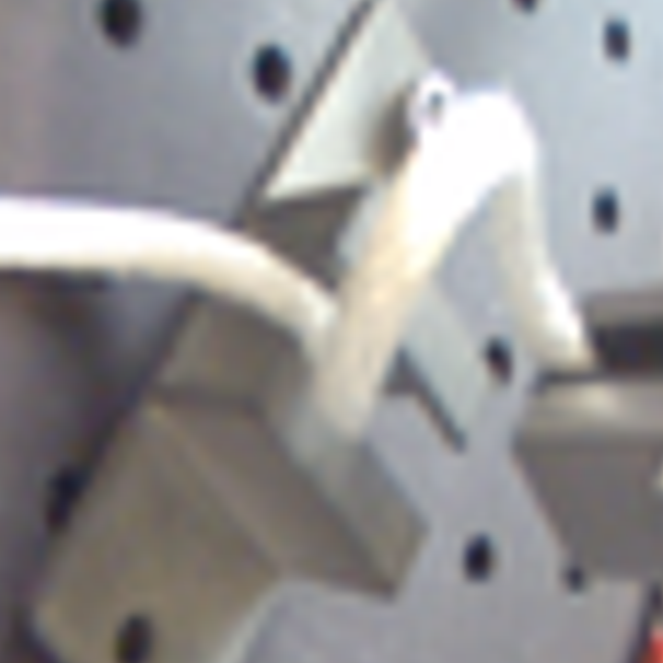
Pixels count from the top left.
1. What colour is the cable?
White
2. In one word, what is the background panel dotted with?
Holes
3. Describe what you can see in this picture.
A thick white cable curves across the view and loops by some angled grey metal fixtures. Behind them is a grey panel with dark holes in it. The image is blurry, and there's a bit of red in the bottom right corner.
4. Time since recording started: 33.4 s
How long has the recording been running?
33.4 s
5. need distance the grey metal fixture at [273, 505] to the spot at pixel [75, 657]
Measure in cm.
Close to 2.9 cm.
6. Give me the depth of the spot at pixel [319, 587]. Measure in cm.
It's about 18.1 cm away.
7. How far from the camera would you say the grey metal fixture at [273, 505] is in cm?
Roughly 15.7 cm from the viewpoint.
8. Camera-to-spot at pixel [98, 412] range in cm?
Roughly 15.9 cm from the viewpoint.
